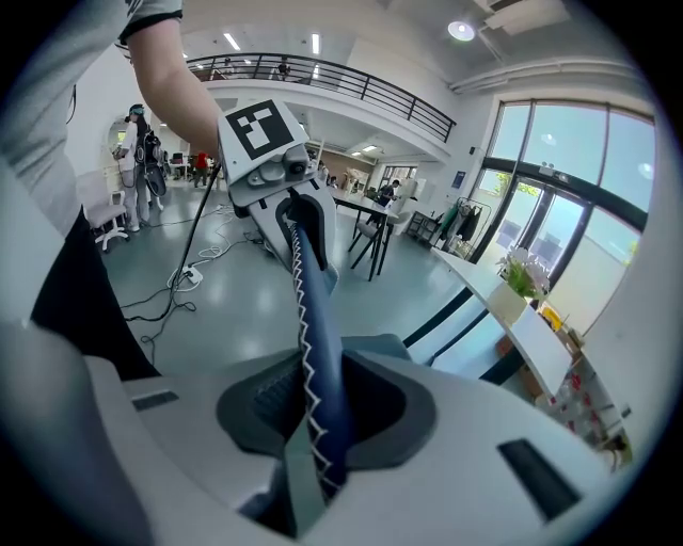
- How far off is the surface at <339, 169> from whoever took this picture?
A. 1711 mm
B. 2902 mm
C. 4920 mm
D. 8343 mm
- C
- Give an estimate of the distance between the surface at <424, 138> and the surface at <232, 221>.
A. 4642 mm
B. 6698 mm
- A
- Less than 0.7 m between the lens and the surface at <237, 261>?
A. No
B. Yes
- A
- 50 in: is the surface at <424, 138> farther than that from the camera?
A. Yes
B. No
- A
